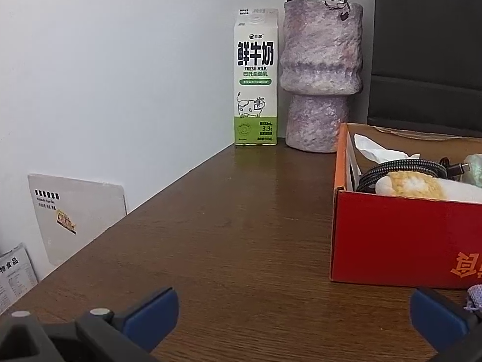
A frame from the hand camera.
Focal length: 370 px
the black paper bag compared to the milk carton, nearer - The black paper bag
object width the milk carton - 2.8 inches
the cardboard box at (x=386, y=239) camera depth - 9.3 inches
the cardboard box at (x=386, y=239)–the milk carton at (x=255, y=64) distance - 16.8 inches
